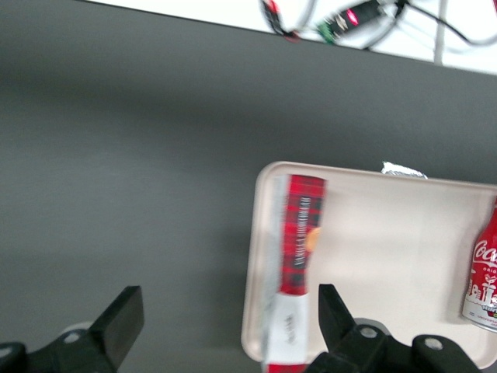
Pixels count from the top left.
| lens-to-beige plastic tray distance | 43.0 centimetres. |
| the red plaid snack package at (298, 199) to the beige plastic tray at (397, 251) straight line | 22.2 centimetres. |
